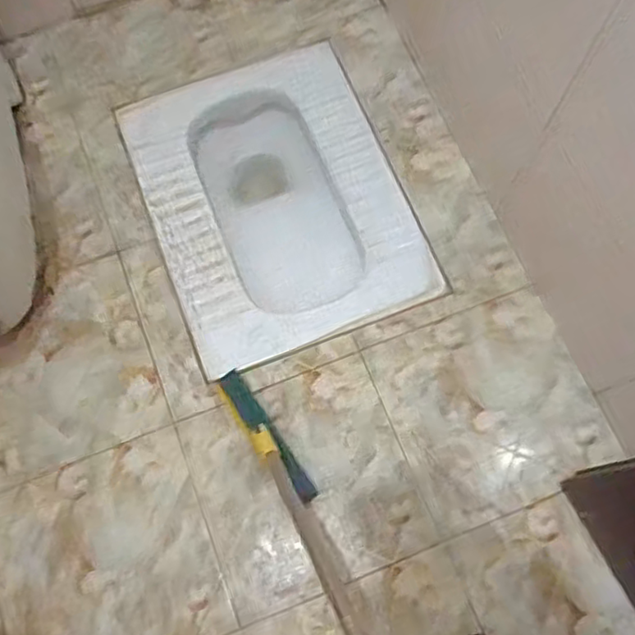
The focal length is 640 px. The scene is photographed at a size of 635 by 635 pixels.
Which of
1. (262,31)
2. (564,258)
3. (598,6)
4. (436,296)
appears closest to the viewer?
(598,6)

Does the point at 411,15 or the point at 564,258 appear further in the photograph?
the point at 411,15

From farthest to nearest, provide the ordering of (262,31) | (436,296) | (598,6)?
(262,31), (436,296), (598,6)

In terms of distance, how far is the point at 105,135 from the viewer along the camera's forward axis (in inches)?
44.48

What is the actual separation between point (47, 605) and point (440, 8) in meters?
1.049

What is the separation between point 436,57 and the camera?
1.074 meters

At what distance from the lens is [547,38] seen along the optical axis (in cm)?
78.5

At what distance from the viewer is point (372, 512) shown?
921mm

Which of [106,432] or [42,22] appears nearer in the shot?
[106,432]

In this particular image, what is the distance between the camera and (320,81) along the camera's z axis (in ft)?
3.776

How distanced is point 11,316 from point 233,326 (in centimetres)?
34.7

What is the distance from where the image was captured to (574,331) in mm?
953

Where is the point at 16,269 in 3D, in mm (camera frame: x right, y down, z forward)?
(-476, -76, 1017)

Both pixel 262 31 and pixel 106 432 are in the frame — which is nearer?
pixel 106 432

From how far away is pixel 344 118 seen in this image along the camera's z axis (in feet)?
3.723

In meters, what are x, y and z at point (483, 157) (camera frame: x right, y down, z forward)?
(0.268, -0.259, 1.037)

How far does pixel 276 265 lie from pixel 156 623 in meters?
0.574

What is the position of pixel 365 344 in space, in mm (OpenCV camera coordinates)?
(75, 43, 1003)

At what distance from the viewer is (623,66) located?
0.681m

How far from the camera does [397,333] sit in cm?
101.6

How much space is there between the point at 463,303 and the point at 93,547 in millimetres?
656

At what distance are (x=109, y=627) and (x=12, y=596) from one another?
0.145 meters

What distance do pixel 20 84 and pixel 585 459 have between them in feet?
3.741
